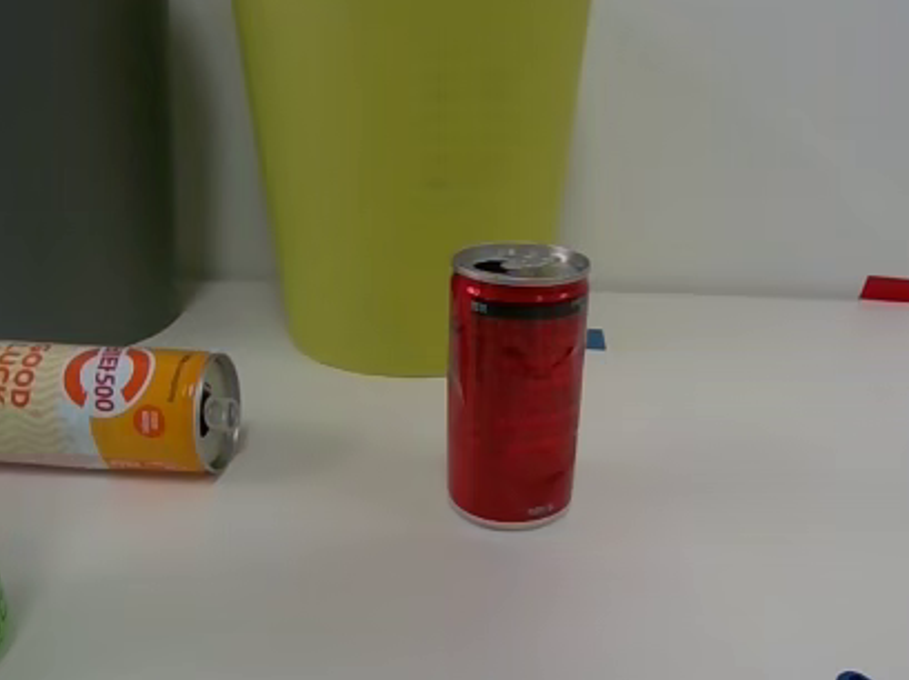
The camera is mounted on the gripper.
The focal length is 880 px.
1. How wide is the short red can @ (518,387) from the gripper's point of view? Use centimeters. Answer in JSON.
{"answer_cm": 5.3}
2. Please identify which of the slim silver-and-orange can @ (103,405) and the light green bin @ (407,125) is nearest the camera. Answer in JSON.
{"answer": "slim silver-and-orange can"}
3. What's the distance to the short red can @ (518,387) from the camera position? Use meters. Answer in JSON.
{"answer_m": 0.321}
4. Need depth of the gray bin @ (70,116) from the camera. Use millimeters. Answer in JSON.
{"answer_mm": 445}
